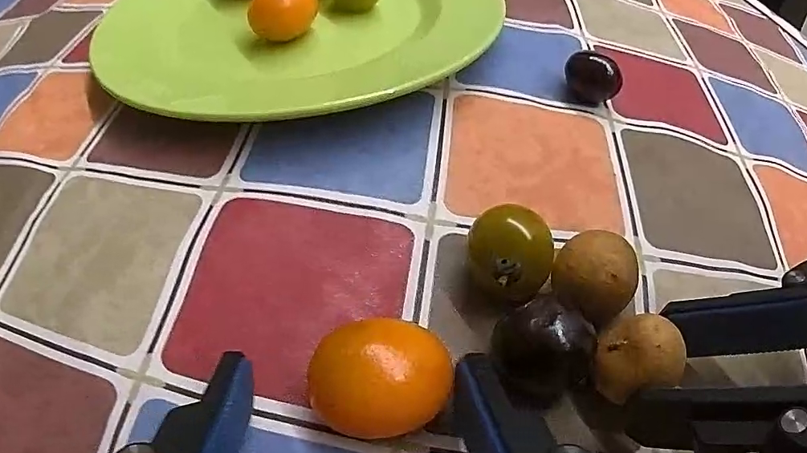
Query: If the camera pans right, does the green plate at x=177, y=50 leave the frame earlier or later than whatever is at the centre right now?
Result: earlier
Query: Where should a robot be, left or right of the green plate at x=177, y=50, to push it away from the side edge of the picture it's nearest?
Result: left
